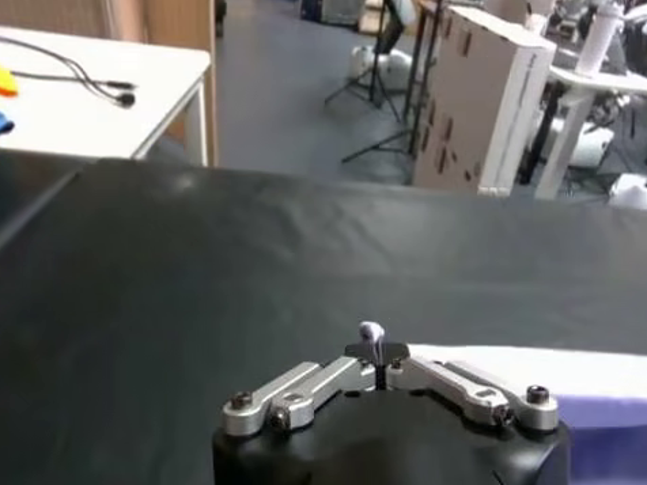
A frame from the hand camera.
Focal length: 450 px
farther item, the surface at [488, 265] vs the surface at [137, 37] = surface at [137, 37]
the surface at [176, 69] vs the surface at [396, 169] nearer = surface at [176, 69]
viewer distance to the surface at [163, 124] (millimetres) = 773
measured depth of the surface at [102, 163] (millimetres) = 559
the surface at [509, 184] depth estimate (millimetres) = 1341
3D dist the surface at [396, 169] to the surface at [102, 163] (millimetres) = 2078
